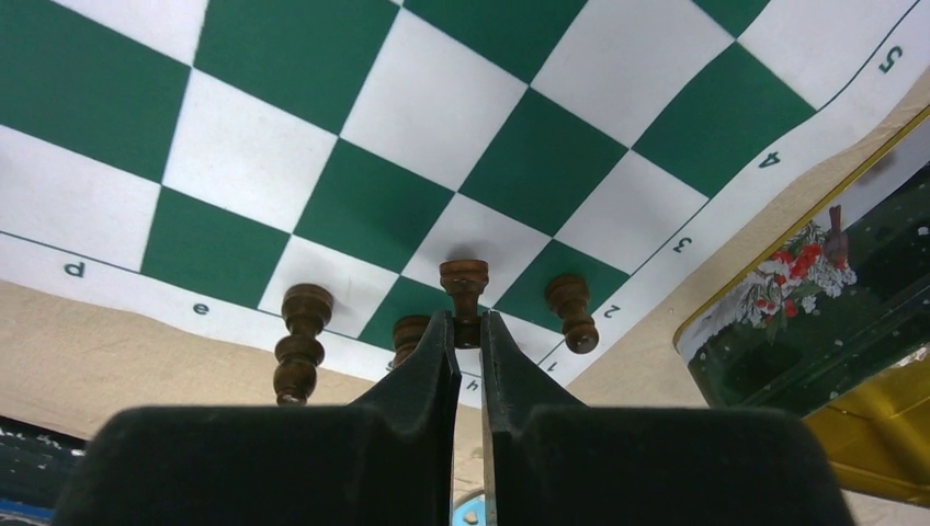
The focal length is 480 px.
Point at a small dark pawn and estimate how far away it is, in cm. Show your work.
Location: (566, 290)
Edges: (561, 276), (586, 352)
Span in the image = √((586 - 561)² + (352 - 276)²) = 80 px
Real span ≈ 2.9 cm
Depth = focal length · real span / span in the image = 480 · 2.9 / 80 = 17.4 cm
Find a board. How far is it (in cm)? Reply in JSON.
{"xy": [257, 147], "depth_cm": 12.7}
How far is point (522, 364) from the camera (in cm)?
9.8
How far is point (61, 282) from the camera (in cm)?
15.0
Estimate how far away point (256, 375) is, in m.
0.191
